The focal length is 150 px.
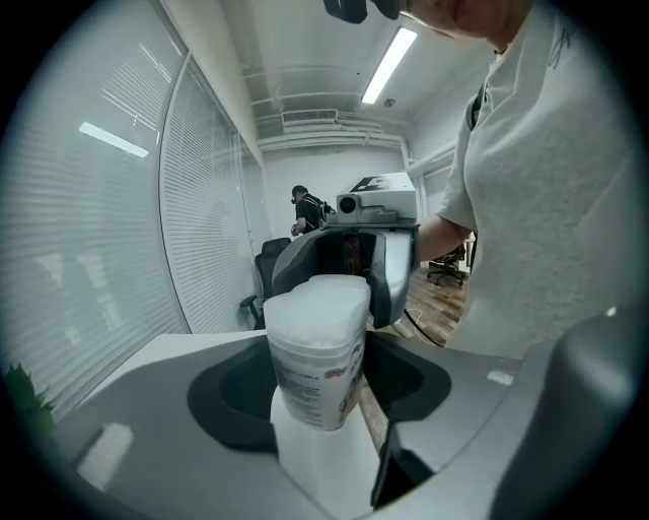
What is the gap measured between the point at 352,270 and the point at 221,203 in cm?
122.9

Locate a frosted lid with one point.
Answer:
[319,303]

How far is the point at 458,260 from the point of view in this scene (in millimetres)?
2046

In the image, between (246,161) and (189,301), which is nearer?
(189,301)

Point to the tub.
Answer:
(315,355)

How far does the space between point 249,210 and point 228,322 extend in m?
1.250

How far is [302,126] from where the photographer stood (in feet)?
6.587

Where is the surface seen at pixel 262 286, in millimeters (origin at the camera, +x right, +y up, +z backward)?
(-703, -311, -1651)

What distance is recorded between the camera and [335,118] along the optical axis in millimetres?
1907

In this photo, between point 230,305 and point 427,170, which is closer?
point 230,305

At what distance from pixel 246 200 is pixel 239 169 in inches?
13.92

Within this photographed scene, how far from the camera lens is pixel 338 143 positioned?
2.453m

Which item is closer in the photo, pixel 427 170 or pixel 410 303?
pixel 410 303

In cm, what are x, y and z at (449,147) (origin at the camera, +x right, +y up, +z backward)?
(173.5, 154.7, -147.7)

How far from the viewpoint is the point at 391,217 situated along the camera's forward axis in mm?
147

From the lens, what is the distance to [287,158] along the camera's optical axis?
2594 mm

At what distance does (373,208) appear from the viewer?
0.156 meters

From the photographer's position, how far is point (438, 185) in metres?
2.362

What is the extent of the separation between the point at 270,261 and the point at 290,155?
2.321 metres
